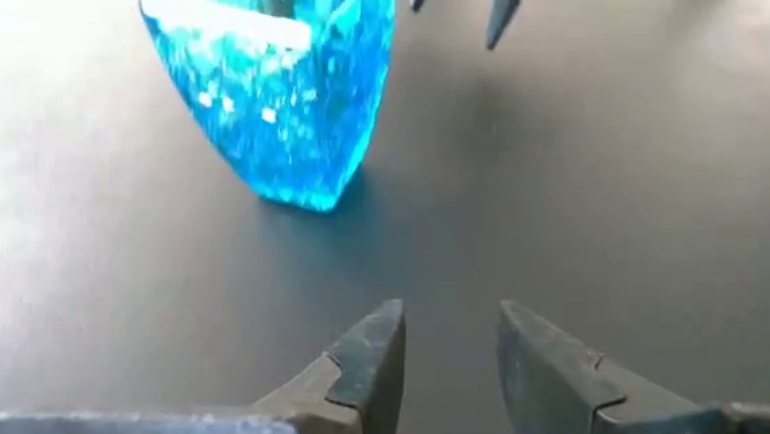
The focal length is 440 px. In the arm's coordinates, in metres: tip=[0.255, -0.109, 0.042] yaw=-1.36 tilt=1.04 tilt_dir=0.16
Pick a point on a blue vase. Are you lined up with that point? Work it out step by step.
Blue vase: at (284, 100)
Going straight down, the gripper lands at: (433, 405)
Offset right in the picture ≈ -0.055 m
Offset up in the picture ≈ 0.077 m
Picture right, in the arm's axes = (cos(yaw), sin(yaw)) = (cos(-1.36), sin(-1.36)) = (0.209, -0.978)
Picture up, in the arm's axes = (-sin(yaw), cos(yaw)) = (0.978, 0.209)
Move = offset right · picture right + offset up · picture up = -0.055 · (0.209, -0.978) + 0.077 · (0.978, 0.209) = (0.064, 0.070) m
Goal = tip + move = (0.255, -0.109) + (0.064, 0.070) = (0.319, -0.039) m
Distance to move = √(0.064² + 0.070²) = 0.095 m
Lined up (within 0.02 m)? 0.095 ≥ 0.02, so no
